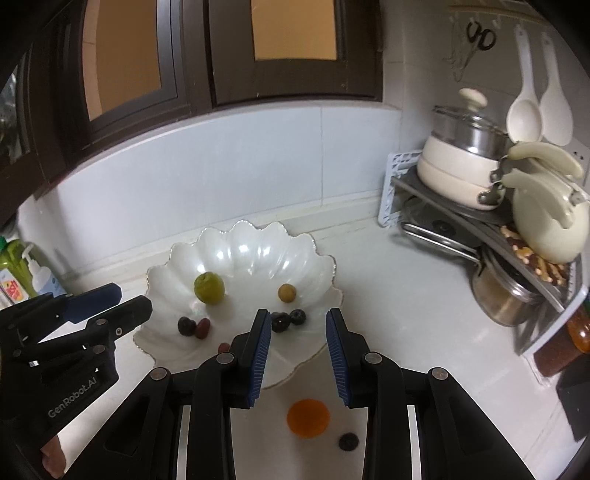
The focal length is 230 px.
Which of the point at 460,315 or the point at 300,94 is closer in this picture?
the point at 460,315

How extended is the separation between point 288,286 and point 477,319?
0.318m

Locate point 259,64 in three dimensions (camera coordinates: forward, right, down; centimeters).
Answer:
(29.6, -7.0, -33.6)

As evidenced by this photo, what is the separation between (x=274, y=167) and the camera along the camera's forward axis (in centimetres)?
37.4

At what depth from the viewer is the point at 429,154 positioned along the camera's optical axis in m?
0.305

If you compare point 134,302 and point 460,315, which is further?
point 460,315

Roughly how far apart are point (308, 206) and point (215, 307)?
26.0cm

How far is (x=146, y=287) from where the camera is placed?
0.369 m

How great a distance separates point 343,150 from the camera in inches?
15.48

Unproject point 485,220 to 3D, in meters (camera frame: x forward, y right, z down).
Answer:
(0.255, 0.283, -0.050)

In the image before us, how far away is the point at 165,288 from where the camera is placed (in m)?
0.311

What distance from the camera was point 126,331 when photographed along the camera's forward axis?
0.341ft

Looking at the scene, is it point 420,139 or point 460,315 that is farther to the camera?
point 420,139

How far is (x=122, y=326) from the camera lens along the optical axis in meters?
0.101

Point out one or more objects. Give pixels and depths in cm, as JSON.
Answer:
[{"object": "blueberry", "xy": [297, 316], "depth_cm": 29.0}, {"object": "dark berry", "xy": [349, 441], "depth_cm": 17.4}, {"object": "green fruit", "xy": [209, 287], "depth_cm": 30.4}, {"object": "white scalloped bowl", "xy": [250, 243], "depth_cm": 37.9}, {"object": "small tan fruit", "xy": [287, 293], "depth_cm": 31.9}, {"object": "dark plum", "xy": [280, 322], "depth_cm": 27.9}]

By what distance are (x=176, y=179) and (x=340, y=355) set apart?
1.194 feet

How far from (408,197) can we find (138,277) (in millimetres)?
596

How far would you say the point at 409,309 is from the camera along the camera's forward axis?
0.313 m
